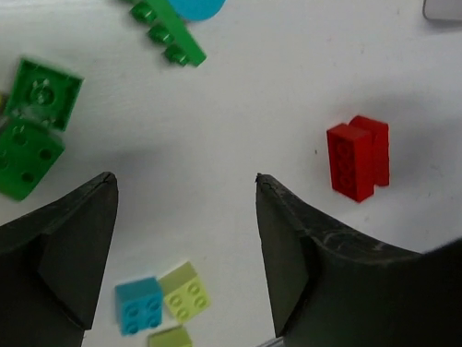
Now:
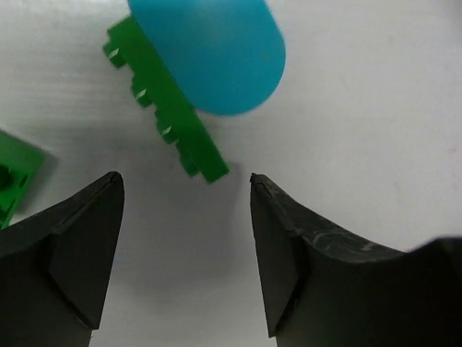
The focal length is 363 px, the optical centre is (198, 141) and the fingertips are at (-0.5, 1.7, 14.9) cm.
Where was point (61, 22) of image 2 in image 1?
out of view
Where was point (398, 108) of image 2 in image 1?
[294, 14]
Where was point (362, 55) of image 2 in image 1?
out of view
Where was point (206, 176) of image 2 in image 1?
[194, 62]
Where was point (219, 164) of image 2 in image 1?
[200, 53]
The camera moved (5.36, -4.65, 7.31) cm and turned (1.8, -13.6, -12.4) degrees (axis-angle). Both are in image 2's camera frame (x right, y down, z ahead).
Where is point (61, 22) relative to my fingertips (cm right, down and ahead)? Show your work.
Match in image 1: out of view, so can't triangulate
Estimated depth: about 13.7 cm
Right of the camera = (x - centre x) * depth / focal length = (61 - 198) * 13.7 / 363 = -5.2 cm
Down from the camera = (y - centre y) * depth / focal length = (22 - 141) * 13.7 / 363 = -4.5 cm
Offset = (right, down, depth) - fingertips = (-5.2, -4.5, 13.7) - (-0.5, 1.7, 14.9) = (-4.7, -6.2, -1.2) cm
Between the fingers? no
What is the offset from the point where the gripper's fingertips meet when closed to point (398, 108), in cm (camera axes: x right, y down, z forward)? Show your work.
Match in image 1: (294, 14)
Lens distortion: small
Without the rotation = (294, 14) rotated by (-1.8, 13.6, 12.4) degrees = (420, 49)
Parallax in y = 49 - 108 = -59 px
Pixels from centre = 49 - 141 = -92 px
Depth = (focal length * move down - pixels from centre * move ahead) / parallax = (363 * (-4.65) - (-92) * 7.31) / (-59) = (-1687.95 - (-672.52)) / (-59) = -1015.43 / (-59) = 17.2 cm
Right of the camera = (x - centre x) * depth / focal length = (398 - 198) * 17.2 / 363 = 9.5 cm
Down from the camera = (y - centre y) * depth / focal length = (108 - 141) * 17.2 / 363 = -1.6 cm
Offset = (right, down, depth) - fingertips = (9.5, -1.6, 17.2) - (-0.5, 1.7, 14.9) = (10.0, -3.3, 2.3) cm
Between the fingers? no
